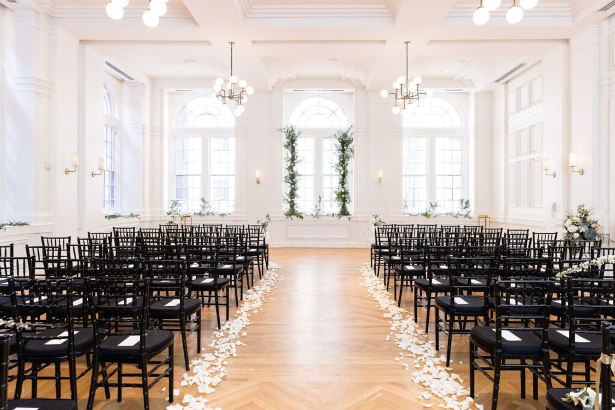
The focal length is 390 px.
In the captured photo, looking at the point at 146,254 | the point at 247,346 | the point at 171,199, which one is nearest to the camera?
the point at 247,346

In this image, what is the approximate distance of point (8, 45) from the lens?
7.36 metres

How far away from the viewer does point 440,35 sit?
7805 millimetres

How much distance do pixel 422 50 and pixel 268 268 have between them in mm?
5911

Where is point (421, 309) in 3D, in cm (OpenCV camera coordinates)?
(156, 142, 525)

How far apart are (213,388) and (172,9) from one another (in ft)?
23.2

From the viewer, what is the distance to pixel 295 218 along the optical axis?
1219cm

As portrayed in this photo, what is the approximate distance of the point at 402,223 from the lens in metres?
12.0

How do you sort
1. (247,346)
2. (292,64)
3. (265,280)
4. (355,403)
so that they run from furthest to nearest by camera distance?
(292,64), (265,280), (247,346), (355,403)

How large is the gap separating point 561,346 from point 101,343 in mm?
3212

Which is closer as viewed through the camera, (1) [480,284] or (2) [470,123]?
(1) [480,284]

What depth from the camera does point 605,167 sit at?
736 cm

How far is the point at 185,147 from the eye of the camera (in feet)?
42.9

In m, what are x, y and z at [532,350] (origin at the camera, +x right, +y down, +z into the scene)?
(1.56, 1.02, 2.68)

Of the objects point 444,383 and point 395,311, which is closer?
point 444,383

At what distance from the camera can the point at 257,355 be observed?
12.2 feet

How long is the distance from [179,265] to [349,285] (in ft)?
11.7

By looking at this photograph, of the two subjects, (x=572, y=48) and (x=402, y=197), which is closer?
(x=572, y=48)

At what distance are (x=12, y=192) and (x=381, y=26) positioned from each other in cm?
770

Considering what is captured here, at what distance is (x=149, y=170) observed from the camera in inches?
484

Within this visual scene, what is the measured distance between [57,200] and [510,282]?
26.7 feet

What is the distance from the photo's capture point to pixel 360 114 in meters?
12.2

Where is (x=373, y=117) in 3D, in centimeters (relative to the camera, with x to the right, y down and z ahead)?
(206, -273, 1209)
